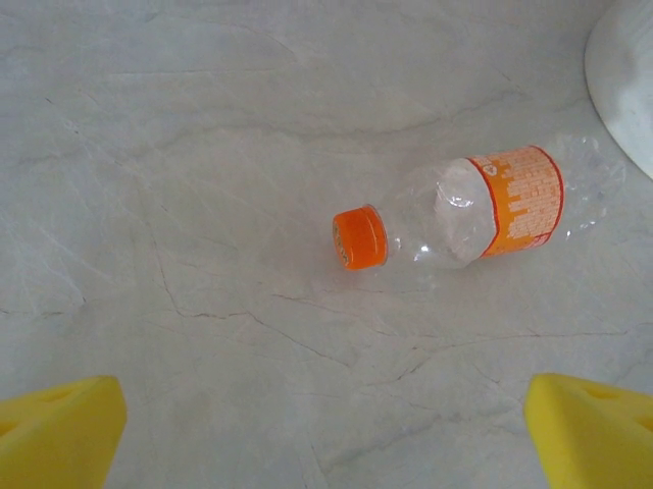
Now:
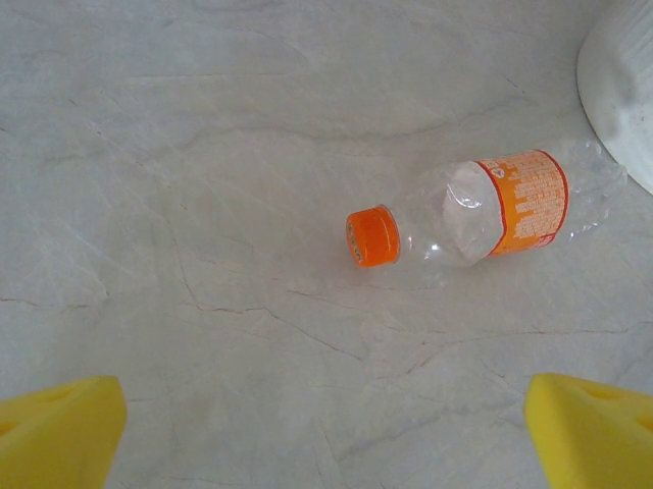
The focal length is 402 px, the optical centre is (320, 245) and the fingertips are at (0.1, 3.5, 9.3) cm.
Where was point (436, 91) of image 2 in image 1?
[427, 86]
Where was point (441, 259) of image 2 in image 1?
[431, 260]
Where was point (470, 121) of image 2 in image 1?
[463, 117]
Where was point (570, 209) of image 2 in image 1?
[566, 207]
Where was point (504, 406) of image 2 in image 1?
[499, 413]
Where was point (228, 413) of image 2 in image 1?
[209, 423]
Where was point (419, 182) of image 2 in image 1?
[408, 180]
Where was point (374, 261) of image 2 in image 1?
[361, 263]
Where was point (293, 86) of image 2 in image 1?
[279, 82]
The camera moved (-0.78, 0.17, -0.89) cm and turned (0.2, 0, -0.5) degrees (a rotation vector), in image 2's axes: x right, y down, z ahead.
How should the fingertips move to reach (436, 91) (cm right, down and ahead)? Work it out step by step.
In image 1: (427, 86)
Lens distortion: small
Corrected for the turn = (427, 86) rotated by (-0.2, 0, 0.5) degrees = (428, 89)
Disparity in x = 428 − 436 = -8 px, too small to triangulate
Depth by eye ≈ 29.7 cm
Right of the camera = (x − centre x) × depth / focal length = (436 − 320) × 29.7 / 402 = 8.6 cm
Down from the camera = (y − centre y) × depth / focal length = (91 − 245) × 29.7 / 402 = -11.4 cm
Offset = (right, down, depth) − fingertips = (8.6, -11.4, 29.7) − (0.1, 3.5, 9.3) = (8.5, -14.9, 20.4) cm
Would the fingertips close on that exact spot? no
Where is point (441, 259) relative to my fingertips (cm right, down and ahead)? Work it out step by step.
In image 1: (431, 260)
Lens distortion: small
Corrected for the turn = (431, 260) rotated by (-0.2, 0, 0.5) degrees = (431, 262)
Disparity in x = 431 − 441 = -10 px
Pixels from centre = 431 − 320 = 111 px
Depth = (focal length × move right − pixels from centre × move ahead) / disparity = (402 × (-0.78) − 111 × (-0.89)) / (-10) = (-313.56 − (-98.79)) / (-10) = -214.77 / (-10) = 21.5 cm
Right of the camera = (x − centre x) × depth / focal length = (441 − 320) × 21.5 / 402 = 6.5 cm
Down from the camera = (y − centre y) × depth / focal length = (259 − 245) × 21.5 / 402 = 0.7 cm
Offset = (right, down, depth) − fingertips = (6.5, 0.7, 21.5) − (0.1, 3.5, 9.3) = (6.4, -2.8, 12.2) cm
Would the fingertips close on that exact spot? no
